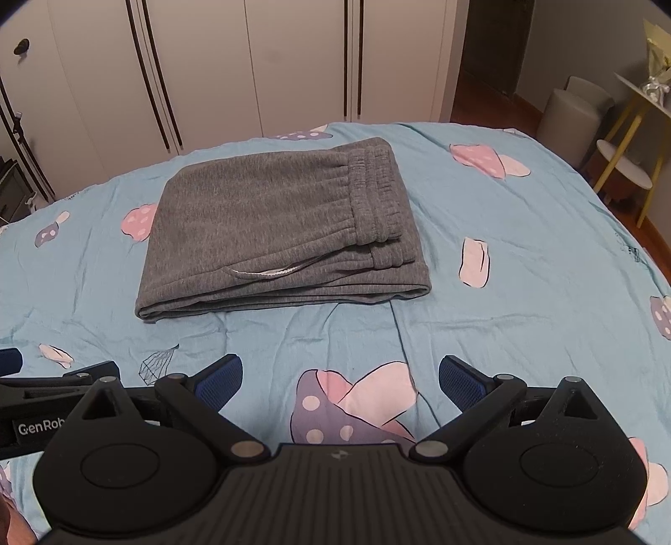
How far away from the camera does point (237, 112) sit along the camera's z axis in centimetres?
115.1

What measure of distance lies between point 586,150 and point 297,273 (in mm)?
1864

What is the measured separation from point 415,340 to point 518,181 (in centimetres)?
36.7

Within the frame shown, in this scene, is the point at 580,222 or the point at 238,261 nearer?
the point at 238,261

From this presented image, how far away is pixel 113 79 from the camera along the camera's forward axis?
0.813m

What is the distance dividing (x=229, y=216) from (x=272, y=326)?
140mm

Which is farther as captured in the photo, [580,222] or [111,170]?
[111,170]

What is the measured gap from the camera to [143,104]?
96.3 cm

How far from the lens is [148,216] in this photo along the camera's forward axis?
0.424 m

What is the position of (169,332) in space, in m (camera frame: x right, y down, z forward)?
(-0.187, 0.052, 0.308)

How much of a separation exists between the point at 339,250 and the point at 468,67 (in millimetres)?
3122

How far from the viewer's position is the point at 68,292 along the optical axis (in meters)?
0.338

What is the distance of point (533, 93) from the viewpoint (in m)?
1.749

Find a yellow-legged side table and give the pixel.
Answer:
(629, 138)

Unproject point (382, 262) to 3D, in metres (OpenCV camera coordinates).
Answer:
(0.045, -0.023, 0.319)

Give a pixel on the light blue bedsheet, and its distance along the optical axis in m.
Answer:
(524,273), 0.341 m

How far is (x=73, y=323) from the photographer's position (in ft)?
1.016

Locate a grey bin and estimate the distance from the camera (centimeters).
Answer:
(566, 113), 117.3 centimeters

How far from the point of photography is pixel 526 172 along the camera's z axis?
0.476m
